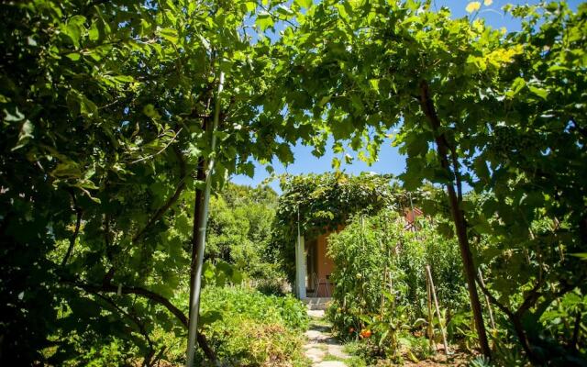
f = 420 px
farther from viewpoint the tree branch @ (155,299) vs the point at (359,249)	the point at (359,249)
distance camera to the wooden garden stake @ (437,310)	16.5 feet
depth at the point at (144,90)	9.7 feet
distance from the wooden garden stake @ (437,310) to the tree branch @ (155,299)	11.4 feet
